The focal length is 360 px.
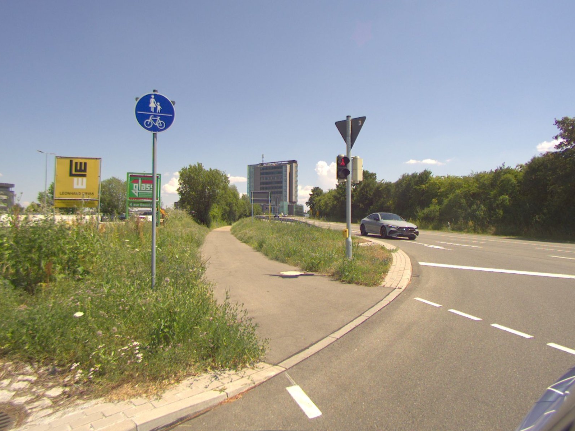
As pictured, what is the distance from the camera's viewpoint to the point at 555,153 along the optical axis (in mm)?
29447

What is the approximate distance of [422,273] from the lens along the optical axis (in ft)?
27.5

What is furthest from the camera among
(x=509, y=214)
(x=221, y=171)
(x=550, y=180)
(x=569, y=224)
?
(x=221, y=171)

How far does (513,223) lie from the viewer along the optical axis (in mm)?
35275

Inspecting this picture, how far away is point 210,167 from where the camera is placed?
4420cm

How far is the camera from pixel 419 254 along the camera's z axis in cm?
1149

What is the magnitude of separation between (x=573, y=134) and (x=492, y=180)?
1461 centimetres

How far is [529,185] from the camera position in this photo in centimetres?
3430

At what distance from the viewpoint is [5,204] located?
7432mm

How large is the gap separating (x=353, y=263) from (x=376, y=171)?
227 feet

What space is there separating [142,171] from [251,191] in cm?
2051

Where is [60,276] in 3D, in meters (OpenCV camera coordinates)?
(-3.49, 0.89, 5.34)

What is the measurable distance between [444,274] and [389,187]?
54.4m

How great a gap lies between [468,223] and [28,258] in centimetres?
4256

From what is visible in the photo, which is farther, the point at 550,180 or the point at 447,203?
the point at 447,203

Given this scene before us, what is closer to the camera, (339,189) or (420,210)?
(420,210)

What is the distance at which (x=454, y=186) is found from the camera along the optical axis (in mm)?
46597

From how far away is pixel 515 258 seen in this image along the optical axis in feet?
36.9

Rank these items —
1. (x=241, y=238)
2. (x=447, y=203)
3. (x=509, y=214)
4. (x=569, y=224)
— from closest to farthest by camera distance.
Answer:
(x=241, y=238) → (x=569, y=224) → (x=509, y=214) → (x=447, y=203)

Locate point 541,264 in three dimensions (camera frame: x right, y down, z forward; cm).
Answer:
(686, 126, 998)

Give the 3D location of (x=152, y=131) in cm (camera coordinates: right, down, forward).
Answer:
(-205, -123, 532)

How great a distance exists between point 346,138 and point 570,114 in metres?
28.3
